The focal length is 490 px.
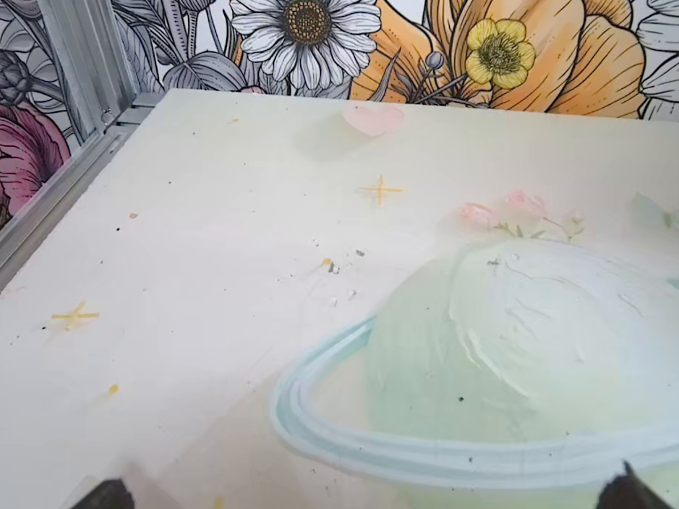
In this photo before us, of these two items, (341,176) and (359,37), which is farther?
(359,37)

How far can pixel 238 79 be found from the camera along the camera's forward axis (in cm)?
44.2

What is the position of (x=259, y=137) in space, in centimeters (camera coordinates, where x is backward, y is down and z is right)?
(-37.4, -8.4, -5.9)

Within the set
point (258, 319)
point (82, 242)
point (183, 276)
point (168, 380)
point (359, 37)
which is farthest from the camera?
point (359, 37)

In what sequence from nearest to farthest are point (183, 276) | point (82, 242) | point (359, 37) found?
1. point (183, 276)
2. point (82, 242)
3. point (359, 37)

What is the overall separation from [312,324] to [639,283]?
0.183 m

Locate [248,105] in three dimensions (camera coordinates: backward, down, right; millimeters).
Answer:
(-409, -117, -75)

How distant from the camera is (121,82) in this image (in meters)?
0.428

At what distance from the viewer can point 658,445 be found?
0.198 metres

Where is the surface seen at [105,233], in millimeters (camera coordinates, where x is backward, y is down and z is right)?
(-313, -13, -144)

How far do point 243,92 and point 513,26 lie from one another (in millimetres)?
230

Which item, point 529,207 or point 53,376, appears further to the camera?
point 529,207

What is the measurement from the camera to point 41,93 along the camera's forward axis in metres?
0.361

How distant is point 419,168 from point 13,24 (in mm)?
287

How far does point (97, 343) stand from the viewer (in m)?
0.251

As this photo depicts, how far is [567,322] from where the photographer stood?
0.243 metres

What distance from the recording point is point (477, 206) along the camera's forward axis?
312mm

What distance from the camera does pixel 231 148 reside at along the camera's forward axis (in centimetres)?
36.4

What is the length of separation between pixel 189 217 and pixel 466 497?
0.725 ft

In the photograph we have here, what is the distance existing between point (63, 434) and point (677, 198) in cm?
37.6

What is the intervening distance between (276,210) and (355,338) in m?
0.109

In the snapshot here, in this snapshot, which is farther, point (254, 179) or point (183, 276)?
point (254, 179)

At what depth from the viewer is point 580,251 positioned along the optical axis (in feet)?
0.916
